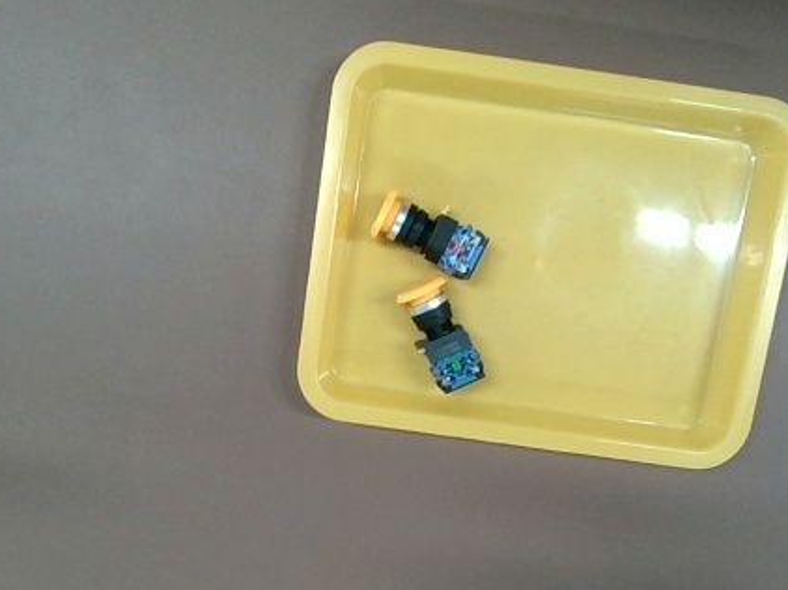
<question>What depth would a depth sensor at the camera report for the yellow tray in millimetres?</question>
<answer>540 millimeters</answer>
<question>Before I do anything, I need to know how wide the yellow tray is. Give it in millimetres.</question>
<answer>334 millimeters</answer>
